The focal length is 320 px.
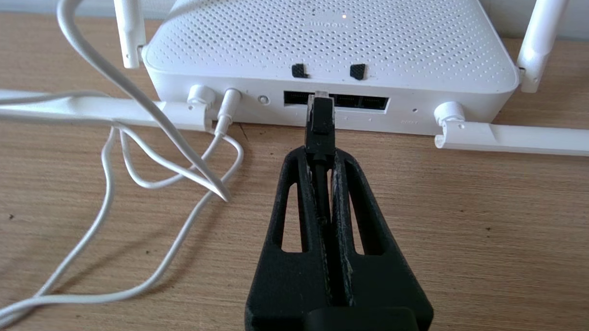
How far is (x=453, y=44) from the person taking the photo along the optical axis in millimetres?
172

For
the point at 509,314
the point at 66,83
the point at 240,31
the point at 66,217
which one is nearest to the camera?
the point at 509,314

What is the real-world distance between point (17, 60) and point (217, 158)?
16.7 cm

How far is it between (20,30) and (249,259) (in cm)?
24.8

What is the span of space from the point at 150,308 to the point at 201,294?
0.02 metres

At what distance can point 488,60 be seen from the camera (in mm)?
165

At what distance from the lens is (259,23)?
0.590 ft

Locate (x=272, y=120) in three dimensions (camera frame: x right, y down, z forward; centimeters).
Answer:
(-1.3, -2.5, 17.7)

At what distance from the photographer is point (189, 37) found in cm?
17.3

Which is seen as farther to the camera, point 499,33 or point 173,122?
point 499,33

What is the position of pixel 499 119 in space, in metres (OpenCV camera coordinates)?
(0.122, -0.027, 0.189)

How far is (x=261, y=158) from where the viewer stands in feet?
0.55

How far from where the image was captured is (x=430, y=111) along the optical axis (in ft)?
0.54

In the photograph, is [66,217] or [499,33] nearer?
[66,217]

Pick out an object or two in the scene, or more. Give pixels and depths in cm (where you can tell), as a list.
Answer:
- ethernet cable (319, 120)
- router (330, 52): 16.6 cm

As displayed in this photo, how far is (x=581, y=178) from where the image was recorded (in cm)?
16.2

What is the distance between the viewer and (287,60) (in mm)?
162

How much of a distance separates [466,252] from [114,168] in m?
0.17
